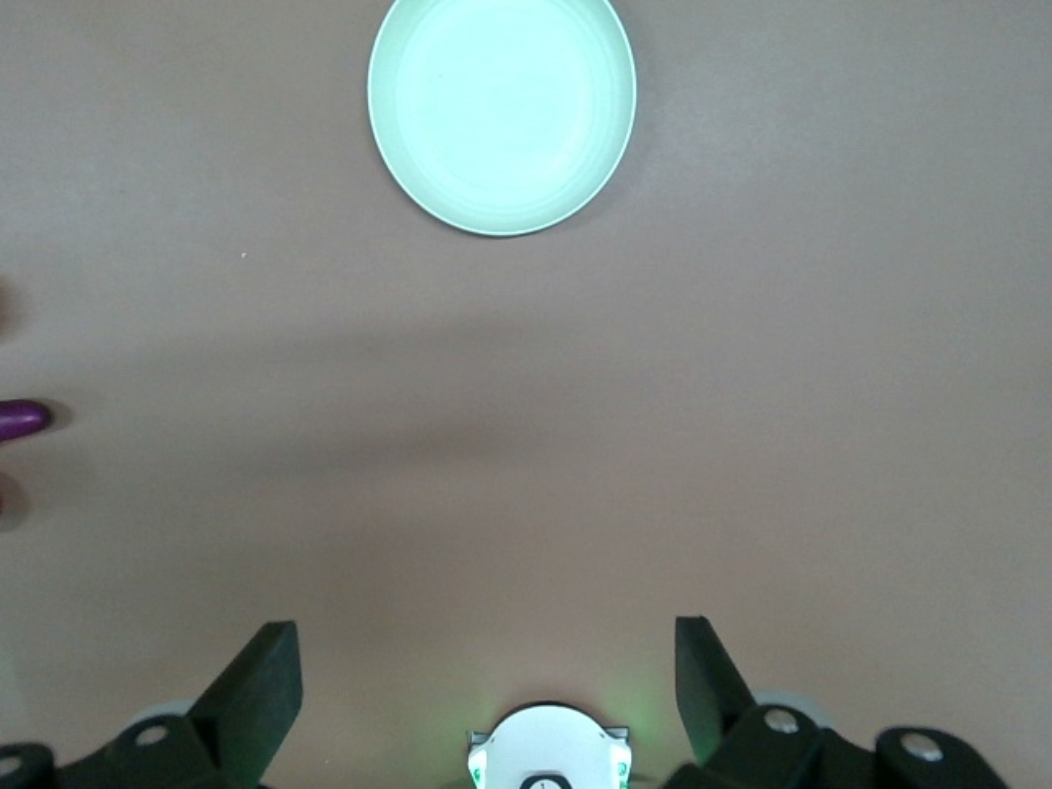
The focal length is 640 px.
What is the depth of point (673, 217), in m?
0.570
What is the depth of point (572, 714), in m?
0.715
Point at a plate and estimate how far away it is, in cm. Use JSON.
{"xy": [502, 99], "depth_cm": 54.6}
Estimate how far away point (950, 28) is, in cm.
52.3
